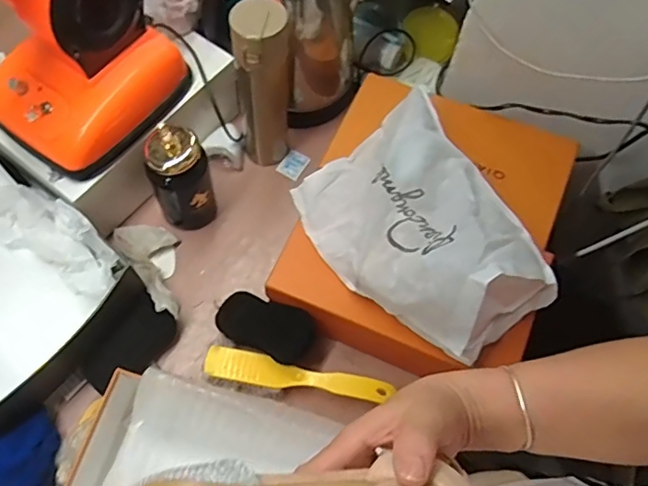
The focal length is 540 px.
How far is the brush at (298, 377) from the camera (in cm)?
64.6
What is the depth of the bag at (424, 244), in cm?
57.3
